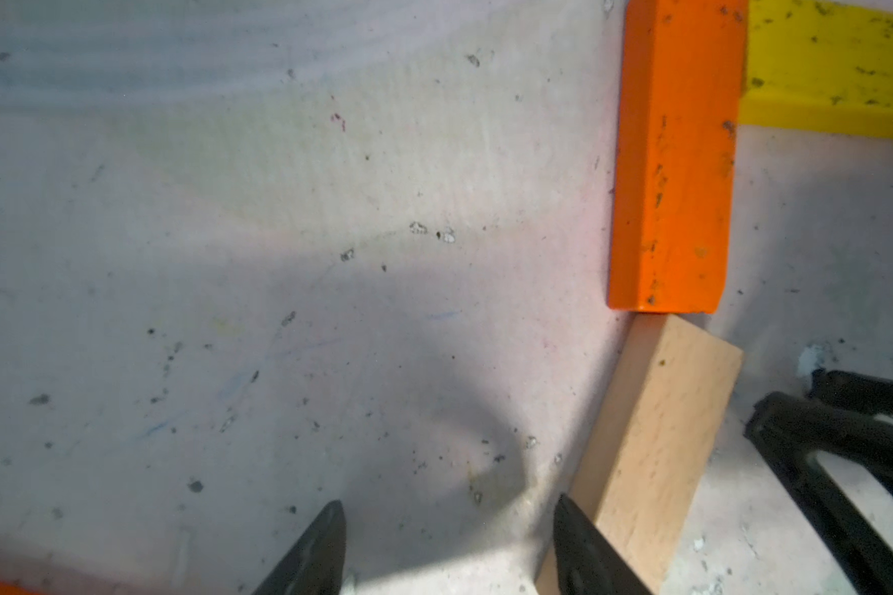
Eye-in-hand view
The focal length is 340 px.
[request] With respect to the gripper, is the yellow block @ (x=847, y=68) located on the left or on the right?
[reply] right
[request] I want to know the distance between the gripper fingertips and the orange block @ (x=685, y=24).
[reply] 13.7 cm
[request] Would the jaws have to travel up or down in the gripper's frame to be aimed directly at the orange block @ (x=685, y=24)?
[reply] up
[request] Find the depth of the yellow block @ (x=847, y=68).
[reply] 10.1 cm
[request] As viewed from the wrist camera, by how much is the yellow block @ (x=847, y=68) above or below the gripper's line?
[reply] 10.2 cm up
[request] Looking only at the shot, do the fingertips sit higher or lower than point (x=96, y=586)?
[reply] higher
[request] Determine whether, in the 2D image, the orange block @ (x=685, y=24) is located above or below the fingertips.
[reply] above
